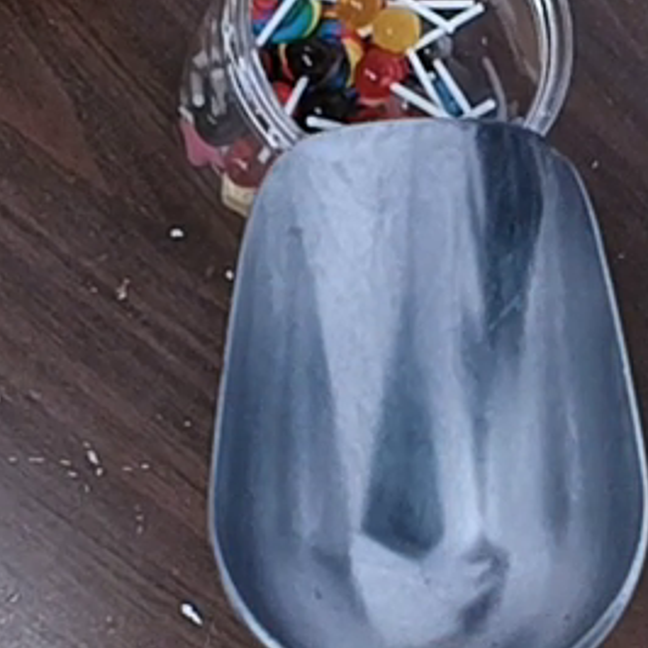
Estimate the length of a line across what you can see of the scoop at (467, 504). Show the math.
True size ≈ 5.7 cm
Edges: (214, 519), (647, 494)
Size in the image = sqrt((647 - 214)^2 + (519 - 494)^2) = 434 px
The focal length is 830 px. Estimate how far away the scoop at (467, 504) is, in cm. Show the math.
Distance = focal length * true size / size in the image = 830 * 5.7 / 434 = 10.9 cm
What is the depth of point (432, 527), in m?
0.10
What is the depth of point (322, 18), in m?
0.20
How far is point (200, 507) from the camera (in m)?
0.26
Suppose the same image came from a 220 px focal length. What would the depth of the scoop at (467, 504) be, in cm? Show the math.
Distance = focal length * true size / size in the image = 220 * 5.7 / 434 = 2.9 cm
